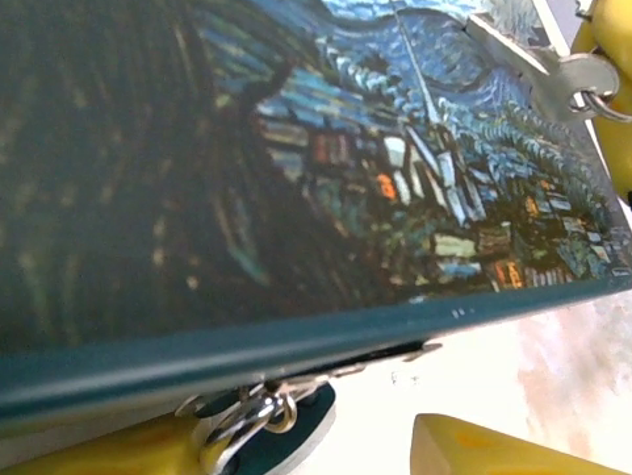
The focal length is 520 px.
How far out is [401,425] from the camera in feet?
0.49

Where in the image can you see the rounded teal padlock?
[276,438]

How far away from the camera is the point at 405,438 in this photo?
150 millimetres

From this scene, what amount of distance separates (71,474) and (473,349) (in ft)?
0.51

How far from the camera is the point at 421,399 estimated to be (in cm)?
16.2

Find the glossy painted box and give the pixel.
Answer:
(95, 369)

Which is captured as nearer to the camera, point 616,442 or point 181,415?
point 181,415

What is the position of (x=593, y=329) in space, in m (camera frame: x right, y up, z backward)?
(0.151, -0.050, -0.281)

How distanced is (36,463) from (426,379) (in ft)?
0.41

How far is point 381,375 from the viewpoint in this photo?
6.03 inches

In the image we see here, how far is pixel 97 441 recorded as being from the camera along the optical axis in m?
0.08

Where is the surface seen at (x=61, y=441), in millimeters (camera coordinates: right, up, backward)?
(-46, -36, -90)

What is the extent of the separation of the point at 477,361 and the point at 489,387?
0.034 ft

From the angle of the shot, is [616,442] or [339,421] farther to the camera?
[616,442]

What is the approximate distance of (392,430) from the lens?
0.484ft

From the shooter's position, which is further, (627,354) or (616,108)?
(627,354)

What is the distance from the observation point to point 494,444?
7.7cm

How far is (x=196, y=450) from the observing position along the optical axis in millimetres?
80

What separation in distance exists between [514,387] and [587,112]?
0.452 feet
